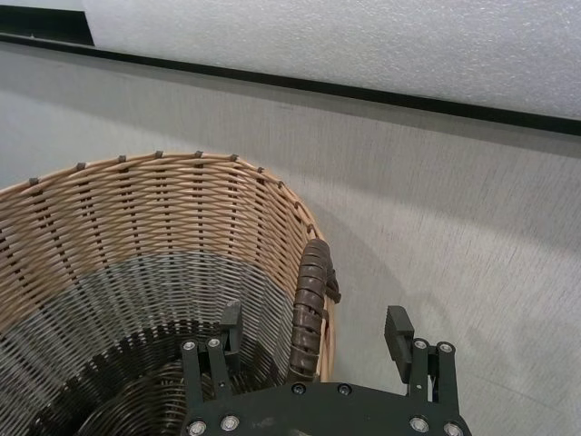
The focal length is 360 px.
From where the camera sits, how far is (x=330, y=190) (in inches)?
18.01

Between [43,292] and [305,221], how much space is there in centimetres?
28.0

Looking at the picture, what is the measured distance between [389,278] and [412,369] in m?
0.358

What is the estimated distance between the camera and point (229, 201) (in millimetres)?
407

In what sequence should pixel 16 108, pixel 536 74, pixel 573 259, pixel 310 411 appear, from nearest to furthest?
pixel 310 411, pixel 536 74, pixel 573 259, pixel 16 108

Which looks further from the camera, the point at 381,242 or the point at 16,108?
the point at 16,108

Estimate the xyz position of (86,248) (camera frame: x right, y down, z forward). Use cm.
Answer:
(-21.9, 3.1, 38.3)

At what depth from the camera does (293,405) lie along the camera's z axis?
0.106 meters

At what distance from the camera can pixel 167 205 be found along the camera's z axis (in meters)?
0.407

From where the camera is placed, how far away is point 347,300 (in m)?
0.542

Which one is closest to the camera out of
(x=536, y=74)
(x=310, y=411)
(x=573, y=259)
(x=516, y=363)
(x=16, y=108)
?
(x=310, y=411)

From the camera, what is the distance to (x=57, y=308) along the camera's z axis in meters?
0.381

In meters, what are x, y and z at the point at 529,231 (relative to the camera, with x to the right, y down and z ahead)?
(0.238, 0.011, 0.352)

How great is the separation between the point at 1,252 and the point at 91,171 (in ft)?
0.351

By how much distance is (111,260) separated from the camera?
0.405 meters

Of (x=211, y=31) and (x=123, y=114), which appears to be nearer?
(x=211, y=31)

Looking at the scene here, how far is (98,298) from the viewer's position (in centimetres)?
41.4

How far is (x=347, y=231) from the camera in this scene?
476 mm

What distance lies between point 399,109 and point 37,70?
71.3cm

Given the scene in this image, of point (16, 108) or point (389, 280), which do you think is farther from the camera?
point (16, 108)

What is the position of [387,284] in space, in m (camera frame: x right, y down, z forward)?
(0.131, 0.088, 0.485)

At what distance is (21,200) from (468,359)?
548 mm

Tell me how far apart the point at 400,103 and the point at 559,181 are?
158 mm
